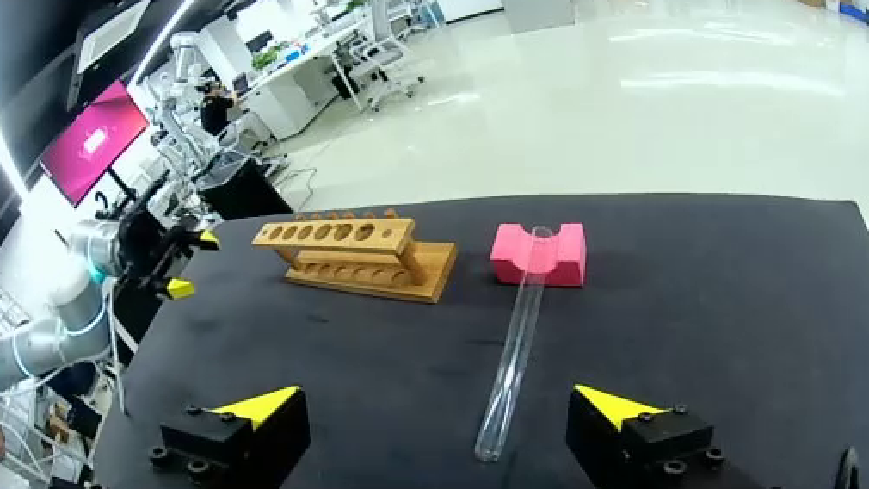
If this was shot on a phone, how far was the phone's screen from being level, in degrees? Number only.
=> 49
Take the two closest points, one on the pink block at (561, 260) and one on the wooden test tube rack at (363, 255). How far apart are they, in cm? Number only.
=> 5.8
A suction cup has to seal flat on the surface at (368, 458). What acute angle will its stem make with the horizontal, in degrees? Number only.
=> 90
